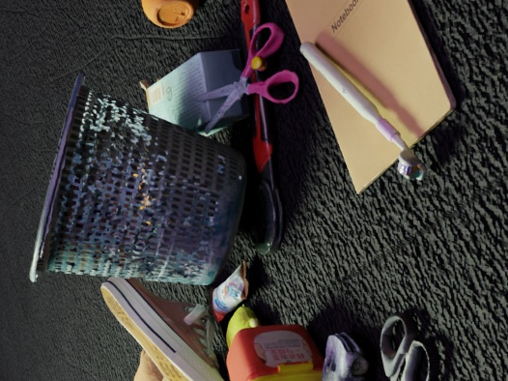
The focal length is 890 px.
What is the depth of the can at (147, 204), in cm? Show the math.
Edge pixels: (153, 167), (156, 280)
Real size ≈ 14.4 cm
Apparent size = √((156 − 153)² + (280 − 167)²) = 113 px
Depth = focal length × real size ÷ apparent size = 890 × 14.4 ÷ 113 = 113.4 cm
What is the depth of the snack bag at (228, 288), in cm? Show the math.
Edge pixels: (245, 260), (216, 321)
Real size ≈ 7.6 cm
Apparent size = √((245 − 216)² + (321 − 260)²) = 68 px
Depth = focal length × real size ÷ apparent size = 890 × 7.6 ÷ 68 = 99.5 cm
